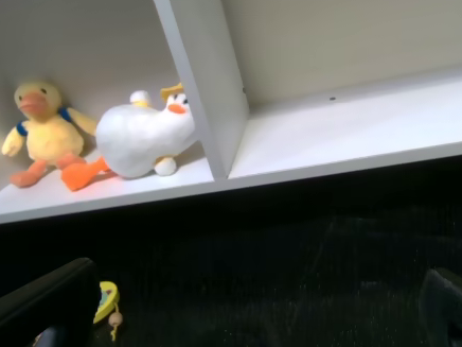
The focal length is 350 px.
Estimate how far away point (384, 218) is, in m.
0.352
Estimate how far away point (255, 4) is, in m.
0.436
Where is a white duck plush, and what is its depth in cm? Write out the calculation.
Location: (144, 135)
Opposite edges: (120, 105), (132, 177)
Size in the image = √((132 - 120)² + (177 - 105)²) = 73 px
Real size ≈ 7.6 cm
Depth = focal length · real size / size in the image = 350 · 7.6 / 73 = 36.4 cm
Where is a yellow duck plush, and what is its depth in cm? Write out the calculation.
Location: (55, 142)
Opposite edges: (39, 178), (59, 91)
Size in the image = √((59 - 39)² + (178 - 91)²) = 89 px
Real size ≈ 11.3 cm
Depth = focal length · real size / size in the image = 350 · 11.3 / 89 = 44.4 cm
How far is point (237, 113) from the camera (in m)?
0.407
